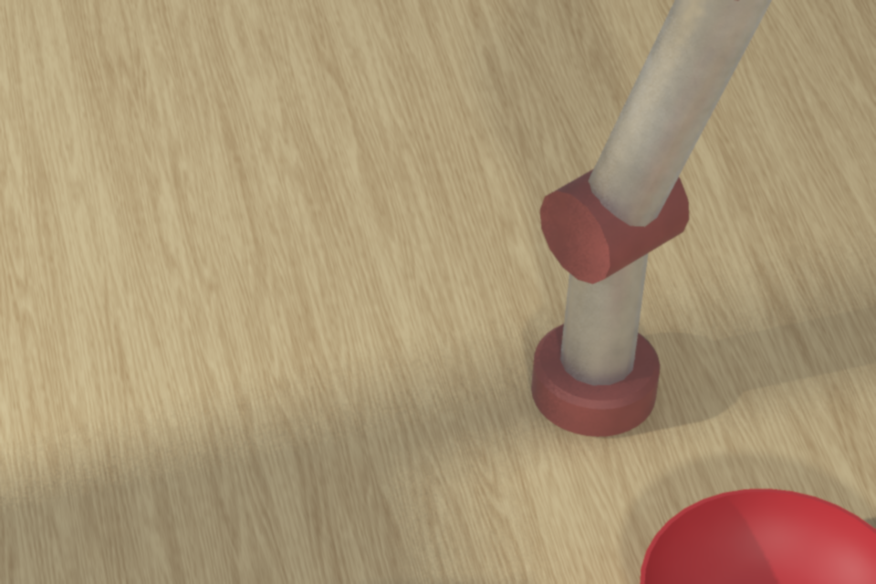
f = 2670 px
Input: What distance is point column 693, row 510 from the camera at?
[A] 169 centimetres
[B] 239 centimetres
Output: A
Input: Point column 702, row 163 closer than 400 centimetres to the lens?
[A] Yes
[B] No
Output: A
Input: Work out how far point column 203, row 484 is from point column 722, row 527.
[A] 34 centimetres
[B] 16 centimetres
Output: A
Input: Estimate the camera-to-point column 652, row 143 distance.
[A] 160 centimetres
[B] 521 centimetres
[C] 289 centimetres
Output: A
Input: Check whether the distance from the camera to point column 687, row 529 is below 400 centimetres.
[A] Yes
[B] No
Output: A
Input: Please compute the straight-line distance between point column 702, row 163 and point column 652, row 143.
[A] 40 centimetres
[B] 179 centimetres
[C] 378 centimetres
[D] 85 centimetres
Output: A
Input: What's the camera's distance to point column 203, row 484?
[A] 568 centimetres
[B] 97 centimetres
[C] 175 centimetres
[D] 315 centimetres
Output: C
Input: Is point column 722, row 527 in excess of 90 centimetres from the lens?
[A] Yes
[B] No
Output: A
